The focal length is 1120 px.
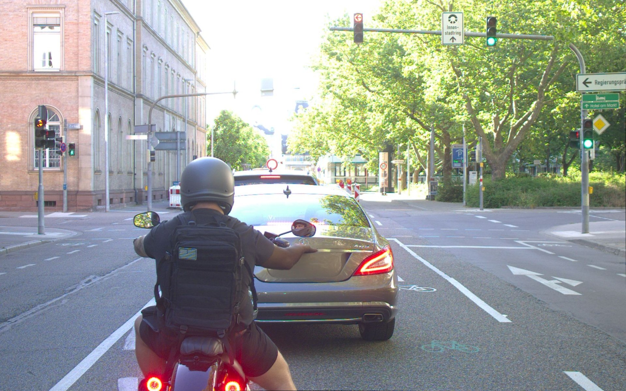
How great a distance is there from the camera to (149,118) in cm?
6070

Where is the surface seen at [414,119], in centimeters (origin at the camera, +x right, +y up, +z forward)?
(677, 464, 7276)

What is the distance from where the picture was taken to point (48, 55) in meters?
48.8

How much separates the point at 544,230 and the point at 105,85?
2365 centimetres

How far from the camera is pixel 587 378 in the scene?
8.59 metres

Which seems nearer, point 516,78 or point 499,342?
point 499,342

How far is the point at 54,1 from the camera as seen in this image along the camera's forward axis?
48.3 m

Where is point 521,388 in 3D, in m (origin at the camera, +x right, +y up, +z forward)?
(1.55, -1.44, 8.20)

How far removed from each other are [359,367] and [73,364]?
2355 mm

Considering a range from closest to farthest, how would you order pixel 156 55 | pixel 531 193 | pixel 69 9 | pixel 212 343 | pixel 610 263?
pixel 212 343, pixel 610 263, pixel 69 9, pixel 531 193, pixel 156 55

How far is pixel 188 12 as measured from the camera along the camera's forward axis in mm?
79132

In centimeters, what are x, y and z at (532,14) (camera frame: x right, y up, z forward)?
(967, 769, 4867)

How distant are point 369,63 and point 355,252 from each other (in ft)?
216

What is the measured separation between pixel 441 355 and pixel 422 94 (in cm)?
6106

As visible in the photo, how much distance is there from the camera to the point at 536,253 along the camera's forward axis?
23.0 meters

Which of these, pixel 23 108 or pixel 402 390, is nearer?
pixel 402 390

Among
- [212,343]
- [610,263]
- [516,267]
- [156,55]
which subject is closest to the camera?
[212,343]

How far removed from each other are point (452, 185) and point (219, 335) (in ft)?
221

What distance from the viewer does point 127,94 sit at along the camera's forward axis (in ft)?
181

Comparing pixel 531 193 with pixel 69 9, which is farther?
pixel 531 193

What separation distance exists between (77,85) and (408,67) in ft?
86.4

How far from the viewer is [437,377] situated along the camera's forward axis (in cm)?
857

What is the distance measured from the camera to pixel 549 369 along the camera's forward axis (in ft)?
29.5
